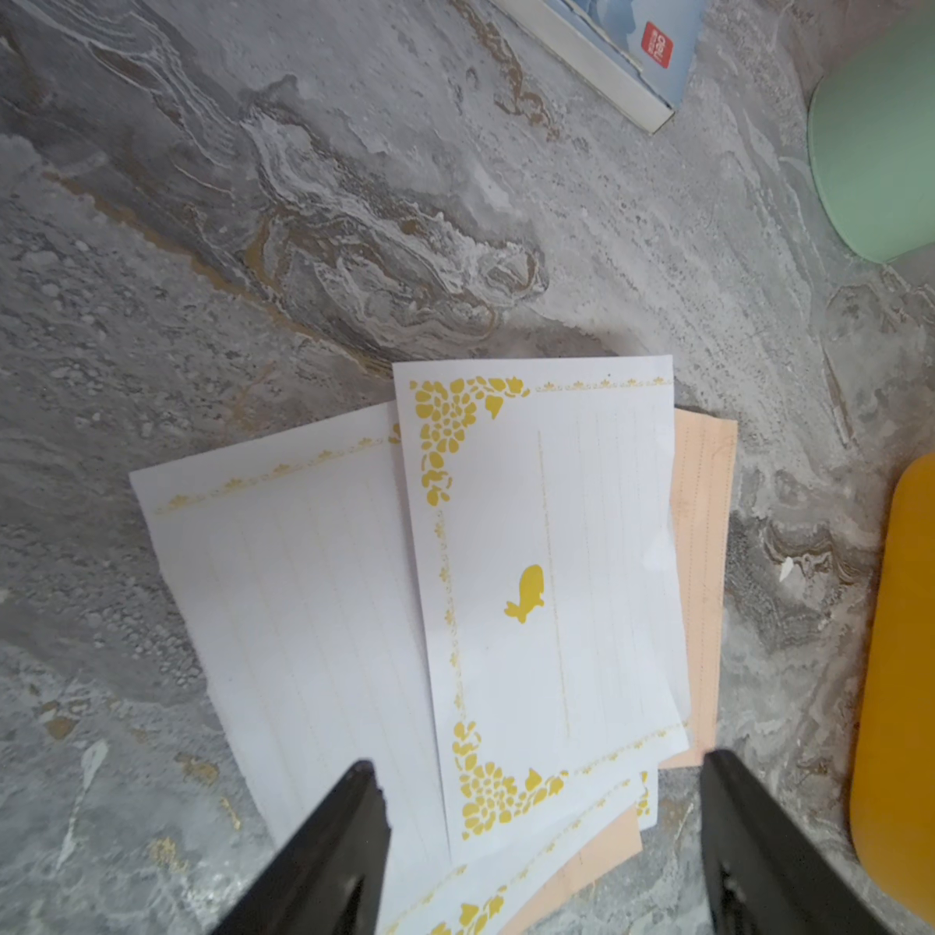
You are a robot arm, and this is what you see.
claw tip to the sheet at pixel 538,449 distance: 10 centimeters
